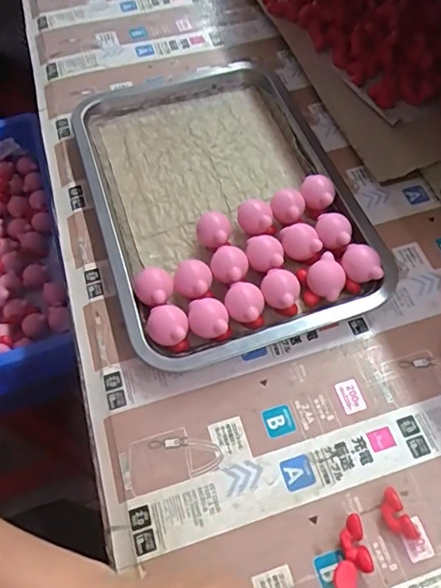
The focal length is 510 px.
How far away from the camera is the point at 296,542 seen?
32.2 cm

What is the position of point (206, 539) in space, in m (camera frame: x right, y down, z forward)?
(-0.009, 0.155, 0.325)

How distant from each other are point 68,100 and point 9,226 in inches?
9.09

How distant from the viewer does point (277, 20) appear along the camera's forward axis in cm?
57.0

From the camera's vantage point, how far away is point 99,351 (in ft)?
1.28

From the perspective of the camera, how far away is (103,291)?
16.42 inches

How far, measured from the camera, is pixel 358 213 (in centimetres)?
42.1

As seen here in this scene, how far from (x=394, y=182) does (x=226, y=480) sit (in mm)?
296

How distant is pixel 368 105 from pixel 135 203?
24.5cm

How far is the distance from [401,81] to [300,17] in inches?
5.48

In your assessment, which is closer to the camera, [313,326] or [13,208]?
[313,326]

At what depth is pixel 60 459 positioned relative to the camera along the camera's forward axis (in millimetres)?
800

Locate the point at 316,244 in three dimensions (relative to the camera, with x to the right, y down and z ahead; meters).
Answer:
(0.076, -0.039, 0.393)

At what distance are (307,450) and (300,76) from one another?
38.8 cm

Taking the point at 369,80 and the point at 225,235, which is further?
the point at 369,80

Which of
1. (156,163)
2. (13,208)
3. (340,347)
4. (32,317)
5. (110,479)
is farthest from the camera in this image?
(13,208)

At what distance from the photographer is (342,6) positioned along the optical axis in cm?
51.9

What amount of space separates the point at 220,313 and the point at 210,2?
0.43 metres

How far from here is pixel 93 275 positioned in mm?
424

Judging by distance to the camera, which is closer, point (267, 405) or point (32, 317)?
point (267, 405)

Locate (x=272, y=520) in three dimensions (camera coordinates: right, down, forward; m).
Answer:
(0.034, 0.145, 0.329)

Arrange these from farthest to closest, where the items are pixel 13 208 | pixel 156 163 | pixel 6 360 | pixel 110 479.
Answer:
pixel 13 208
pixel 6 360
pixel 156 163
pixel 110 479

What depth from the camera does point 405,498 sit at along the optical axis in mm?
331
